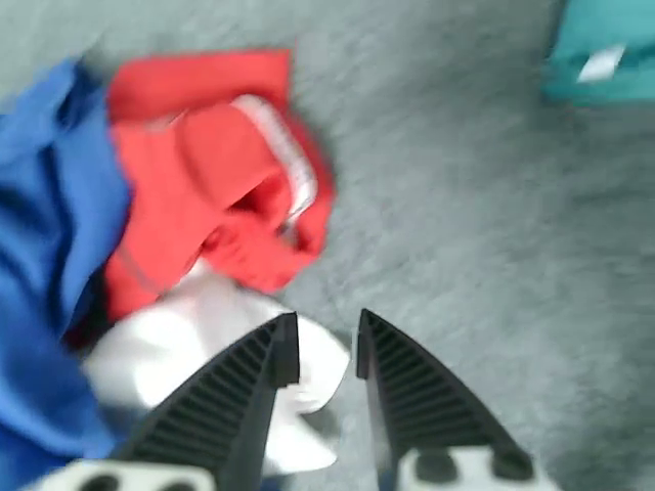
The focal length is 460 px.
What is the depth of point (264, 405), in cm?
10.5
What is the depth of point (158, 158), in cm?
22.2
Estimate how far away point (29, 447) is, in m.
0.249
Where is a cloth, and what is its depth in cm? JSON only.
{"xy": [226, 171], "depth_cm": 21.7}
